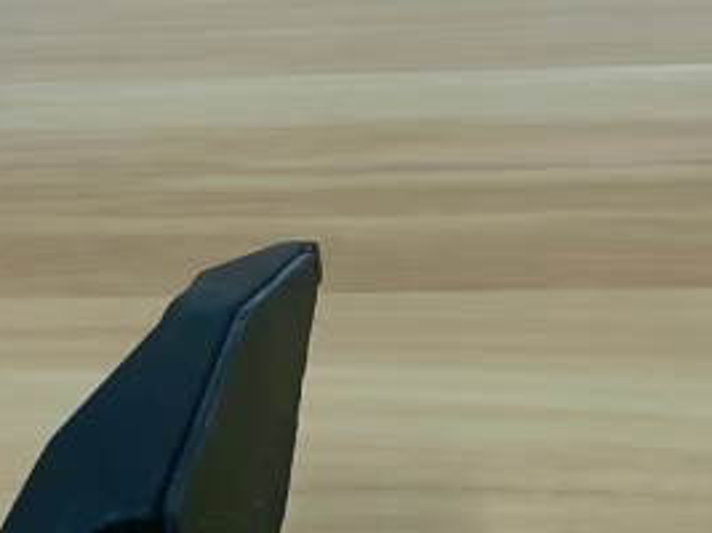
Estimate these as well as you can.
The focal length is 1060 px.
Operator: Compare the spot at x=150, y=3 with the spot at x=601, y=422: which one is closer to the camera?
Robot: The spot at x=601, y=422
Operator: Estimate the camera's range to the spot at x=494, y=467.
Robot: 17.8cm
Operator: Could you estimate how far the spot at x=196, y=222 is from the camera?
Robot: 24.7cm
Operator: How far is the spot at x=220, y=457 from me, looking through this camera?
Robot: 8.9cm
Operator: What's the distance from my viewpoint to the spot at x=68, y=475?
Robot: 8.2cm
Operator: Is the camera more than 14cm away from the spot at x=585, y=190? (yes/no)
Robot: Yes
